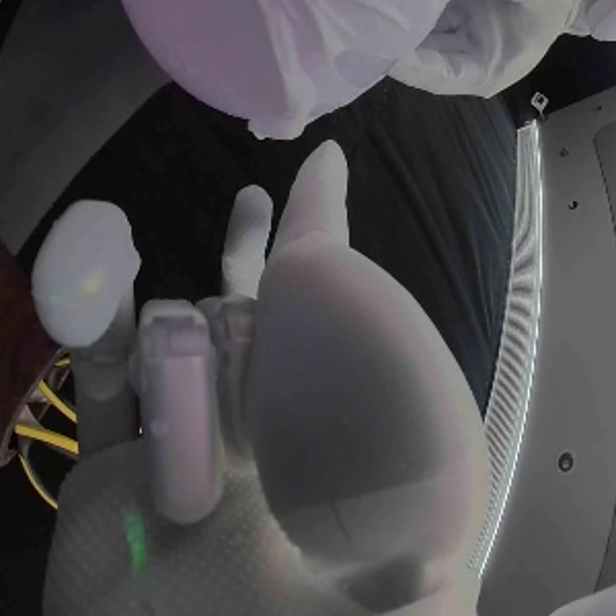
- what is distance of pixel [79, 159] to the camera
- 19.3cm
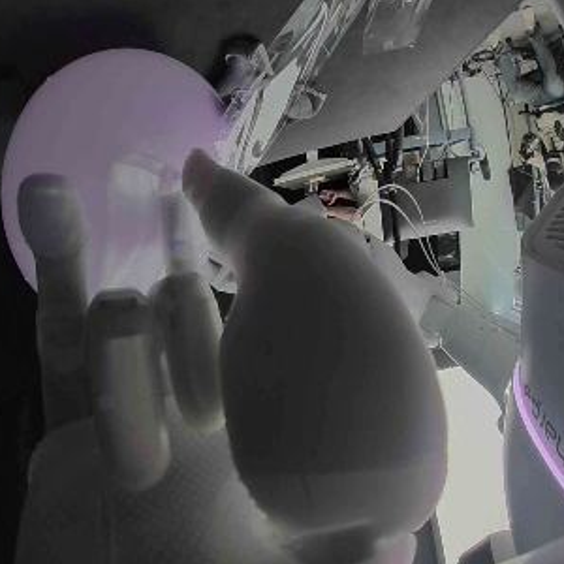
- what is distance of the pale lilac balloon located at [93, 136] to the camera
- 9.7cm
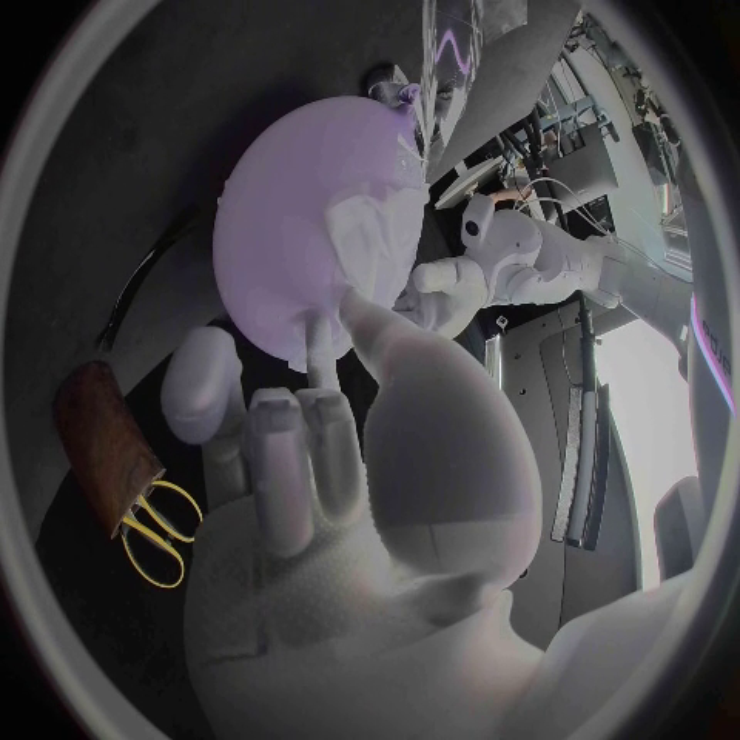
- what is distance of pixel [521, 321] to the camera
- 222.0cm
